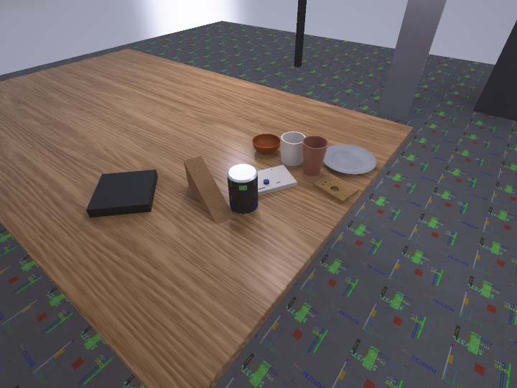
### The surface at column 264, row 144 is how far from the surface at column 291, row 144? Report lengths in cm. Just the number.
15.8

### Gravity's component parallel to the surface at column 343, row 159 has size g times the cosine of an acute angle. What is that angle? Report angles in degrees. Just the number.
90

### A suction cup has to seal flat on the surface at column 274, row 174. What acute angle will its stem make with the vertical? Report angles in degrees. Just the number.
0

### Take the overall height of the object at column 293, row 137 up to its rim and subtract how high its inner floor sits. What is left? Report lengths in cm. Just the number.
7.7

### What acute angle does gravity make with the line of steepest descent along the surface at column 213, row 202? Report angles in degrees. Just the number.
66

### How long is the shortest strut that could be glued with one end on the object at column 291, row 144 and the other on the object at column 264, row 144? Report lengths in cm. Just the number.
1.6

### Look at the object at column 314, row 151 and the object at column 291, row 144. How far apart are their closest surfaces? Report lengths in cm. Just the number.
1.1

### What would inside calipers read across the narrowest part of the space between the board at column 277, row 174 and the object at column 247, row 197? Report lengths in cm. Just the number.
0.8

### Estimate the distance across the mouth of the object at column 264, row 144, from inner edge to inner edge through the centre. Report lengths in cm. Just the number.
8.9

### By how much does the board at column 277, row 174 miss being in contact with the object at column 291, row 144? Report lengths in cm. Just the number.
1.9

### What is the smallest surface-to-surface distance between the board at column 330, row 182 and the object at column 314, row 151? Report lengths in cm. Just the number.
2.5

